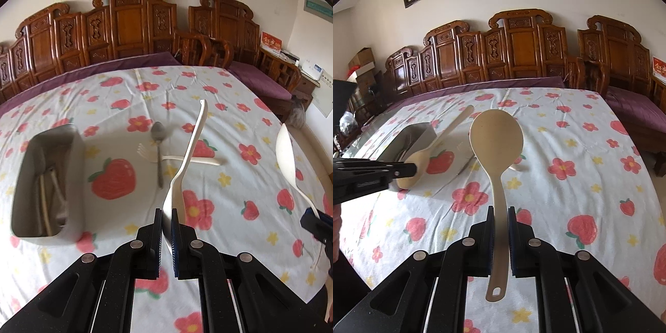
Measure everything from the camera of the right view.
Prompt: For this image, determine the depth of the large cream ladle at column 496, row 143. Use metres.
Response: 0.15 metres

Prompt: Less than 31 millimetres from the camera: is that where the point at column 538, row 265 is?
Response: no

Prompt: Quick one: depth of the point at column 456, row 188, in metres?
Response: 0.29 metres

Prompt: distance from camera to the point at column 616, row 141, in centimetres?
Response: 32 centimetres

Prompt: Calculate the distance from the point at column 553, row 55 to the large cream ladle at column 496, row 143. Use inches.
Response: 49 inches

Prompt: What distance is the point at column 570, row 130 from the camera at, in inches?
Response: 14 inches

